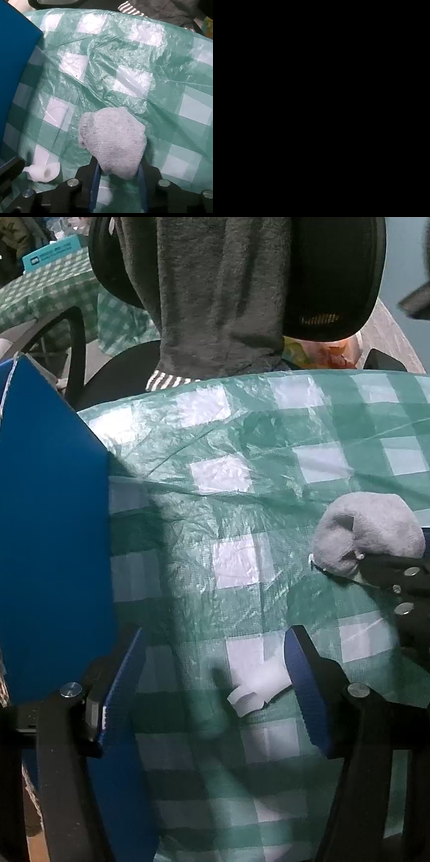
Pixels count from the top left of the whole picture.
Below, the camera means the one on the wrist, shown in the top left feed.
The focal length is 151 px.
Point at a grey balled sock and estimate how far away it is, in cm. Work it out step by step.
Pixel: (115, 140)
Edges: (78, 129), (145, 149)
Apparent size = √((145 - 78)² + (149 - 129)²) = 70 px
Actual size ≈ 5.4 cm
Depth = focal length · actual size / apparent size = 151 · 5.4 / 70 = 11.6 cm
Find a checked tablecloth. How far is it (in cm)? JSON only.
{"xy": [209, 110], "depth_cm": 12.8}
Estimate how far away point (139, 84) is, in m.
0.14
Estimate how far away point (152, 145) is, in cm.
13.6
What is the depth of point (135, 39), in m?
0.14
